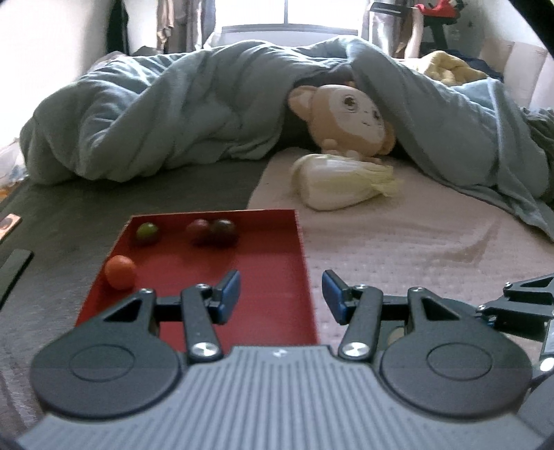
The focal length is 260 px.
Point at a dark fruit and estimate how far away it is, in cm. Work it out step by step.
Pixel: (199, 233)
Edge pixels: (196, 219), (199, 245)
Size in the image = sqrt((199 - 196)^2 + (245 - 219)^2) = 26 px
Physical size ≈ 3.3 cm
Depth = focal length * physical size / size in the image = 260 * 3.3 / 26 = 33.0 cm
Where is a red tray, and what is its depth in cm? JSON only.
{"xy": [274, 311], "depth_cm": 25.0}
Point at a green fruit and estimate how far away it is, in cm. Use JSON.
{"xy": [147, 235], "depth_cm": 31.5}
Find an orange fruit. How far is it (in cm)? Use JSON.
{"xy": [120, 269], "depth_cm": 24.8}
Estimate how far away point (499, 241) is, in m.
0.33
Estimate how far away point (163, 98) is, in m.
0.40
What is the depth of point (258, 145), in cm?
52.3
